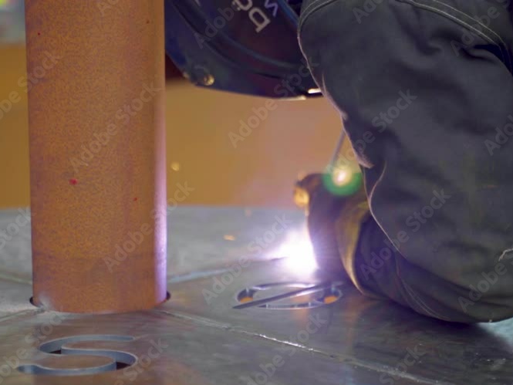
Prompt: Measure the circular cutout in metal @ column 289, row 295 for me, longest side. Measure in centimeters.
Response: 10.7 centimeters.

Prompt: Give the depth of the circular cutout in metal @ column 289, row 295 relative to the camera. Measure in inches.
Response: 46.1 inches.

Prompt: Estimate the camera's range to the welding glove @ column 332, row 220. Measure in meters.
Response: 1.212 meters.

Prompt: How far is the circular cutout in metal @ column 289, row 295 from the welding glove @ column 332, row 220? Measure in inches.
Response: 3.9 inches.

